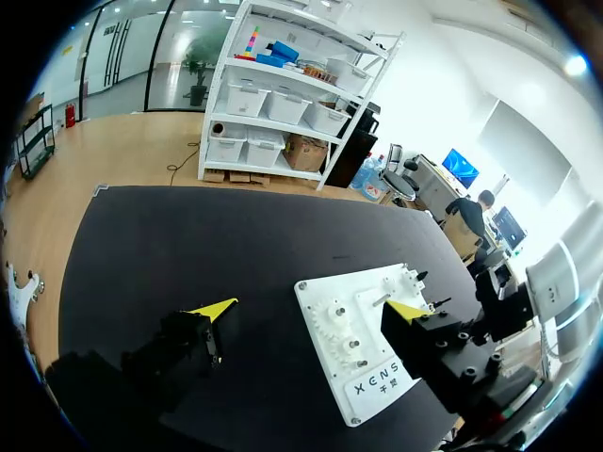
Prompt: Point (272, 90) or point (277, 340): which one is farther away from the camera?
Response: point (272, 90)

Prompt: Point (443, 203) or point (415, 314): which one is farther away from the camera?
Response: point (443, 203)

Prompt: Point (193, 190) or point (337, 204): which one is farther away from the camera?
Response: point (337, 204)

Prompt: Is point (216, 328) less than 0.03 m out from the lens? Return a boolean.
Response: false

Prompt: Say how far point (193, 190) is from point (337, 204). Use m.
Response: 0.353 m

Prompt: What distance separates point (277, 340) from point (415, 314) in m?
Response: 0.209 m

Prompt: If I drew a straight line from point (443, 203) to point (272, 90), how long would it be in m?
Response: 2.708 m

